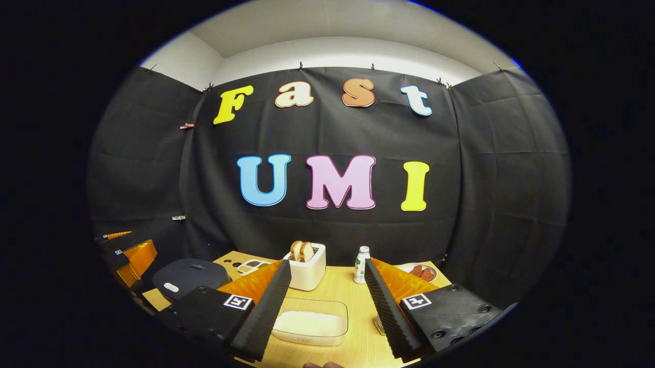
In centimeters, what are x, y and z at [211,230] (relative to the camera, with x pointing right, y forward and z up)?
(-75.1, 81.9, -31.0)

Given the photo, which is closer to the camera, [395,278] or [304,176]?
[395,278]

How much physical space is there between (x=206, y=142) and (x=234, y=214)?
0.547m

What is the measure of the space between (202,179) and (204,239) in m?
0.452

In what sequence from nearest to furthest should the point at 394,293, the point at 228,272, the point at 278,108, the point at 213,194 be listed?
the point at 394,293 → the point at 228,272 → the point at 213,194 → the point at 278,108

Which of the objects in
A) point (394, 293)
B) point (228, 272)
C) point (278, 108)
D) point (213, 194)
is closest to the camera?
point (394, 293)

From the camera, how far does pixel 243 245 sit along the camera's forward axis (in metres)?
0.841

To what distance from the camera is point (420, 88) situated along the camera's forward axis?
34.76 inches

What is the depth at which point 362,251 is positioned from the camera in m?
0.610

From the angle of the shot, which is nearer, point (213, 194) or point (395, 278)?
point (395, 278)

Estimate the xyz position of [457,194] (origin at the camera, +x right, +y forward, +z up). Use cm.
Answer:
(88.9, 88.1, -5.5)

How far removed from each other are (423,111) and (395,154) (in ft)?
1.547

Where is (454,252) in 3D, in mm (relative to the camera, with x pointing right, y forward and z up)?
(869, 802, -508)

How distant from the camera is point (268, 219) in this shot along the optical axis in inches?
34.20

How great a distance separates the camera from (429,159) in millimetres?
881

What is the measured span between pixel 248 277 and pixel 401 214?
0.925 m

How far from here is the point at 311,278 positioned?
541 millimetres

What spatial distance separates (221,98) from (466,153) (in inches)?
69.33

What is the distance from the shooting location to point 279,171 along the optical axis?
2.850ft

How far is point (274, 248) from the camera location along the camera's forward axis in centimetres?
86.8

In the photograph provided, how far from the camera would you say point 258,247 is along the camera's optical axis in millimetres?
860

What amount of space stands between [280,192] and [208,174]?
0.479 metres
